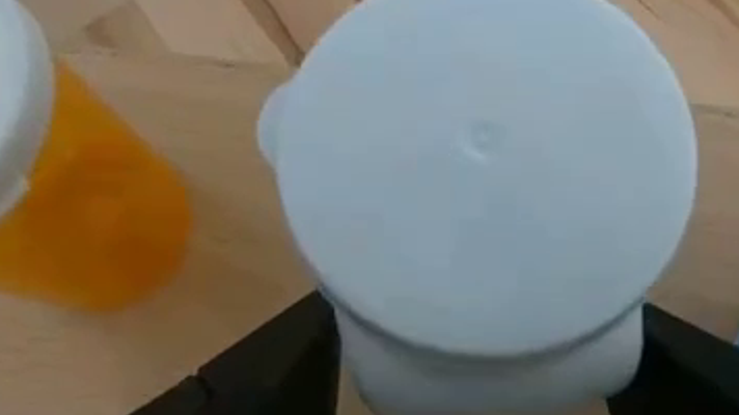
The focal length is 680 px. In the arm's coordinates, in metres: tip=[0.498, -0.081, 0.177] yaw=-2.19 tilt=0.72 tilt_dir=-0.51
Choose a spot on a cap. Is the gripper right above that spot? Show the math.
Cap: pixel (480, 164)
Going straight down, the gripper lands at: (477, 311)
Gap right in the picture ≈ 0.001 m
Gap up in the picture ≈ 0.004 m
Picture right, in the arm's axes = (cos(yaw), sin(yaw)) = (cos(-2.19), sin(-2.19)) = (-0.580, -0.814)
Picture up, in the arm's axes = (-sin(yaw), cos(yaw)) = (0.814, -0.580)
Move = gap right * picture right + gap up * picture up = 0.001 * (-0.580, -0.814) + 0.004 * (0.814, -0.580) = (0.003, -0.003) m
Target = tip + move = (0.498, -0.081) + (0.003, -0.003) = (0.501, -0.084) m
Distance to move = sqrt(0.003^2 + (-0.003)^2) = 0.004 m
Lined up (within 0.02 m)? 0.004 < 0.02, so yes
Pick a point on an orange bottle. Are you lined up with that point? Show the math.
Orange bottle: pixel (65, 216)
Going straight down, the gripper lands at: (477, 311)
Gap right in the picture ≈ -0.064 m
Gap up in the picture ≈ 0.014 m
Picture right, in the arm's axes = (cos(yaw), sin(yaw)) = (cos(-2.19), sin(-2.19)) = (-0.580, -0.814)
Picture up, in the arm's axes = (-sin(yaw), cos(yaw)) = (0.814, -0.580)
Move = gap right * picture right + gap up * picture up = -0.064 * (-0.580, -0.814) + 0.014 * (0.814, -0.580) = (0.049, 0.044) m
Target = tip + move = (0.498, -0.081) + (0.049, 0.044) = (0.547, -0.037) m
Distance to move = sqrt(0.049^2 + 0.044^2) = 0.066 m
Lined up (within 0.02 m)? 0.066 >= 0.02, so no
